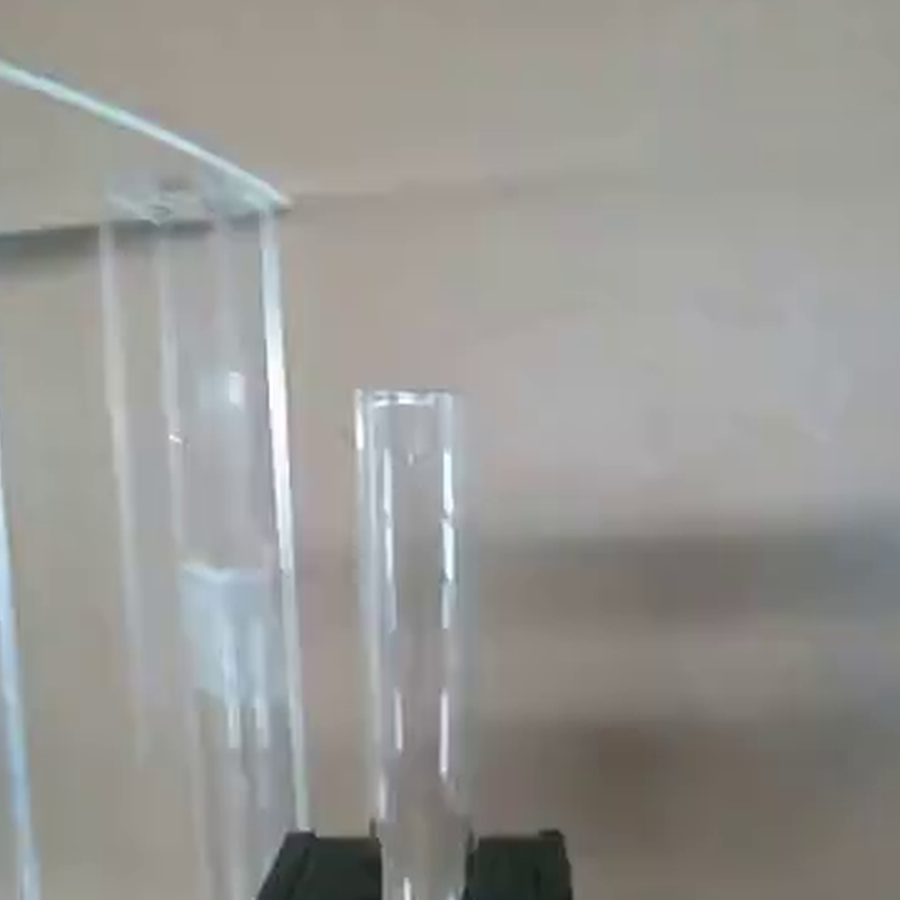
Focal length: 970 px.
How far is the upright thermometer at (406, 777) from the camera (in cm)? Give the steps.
Physical size ≈ 3.2 cm
Opposite edges: (371, 779), (463, 776)
Size in pixels = √((463 − 371)² + (779 − 776)²) = 92 px
Depth = focal length × physical size ÷ size in pixels = 970 × 3.2 ÷ 92 = 33.7 cm
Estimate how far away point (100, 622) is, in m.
0.354
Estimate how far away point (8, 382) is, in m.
0.350
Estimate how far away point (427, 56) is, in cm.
31.0
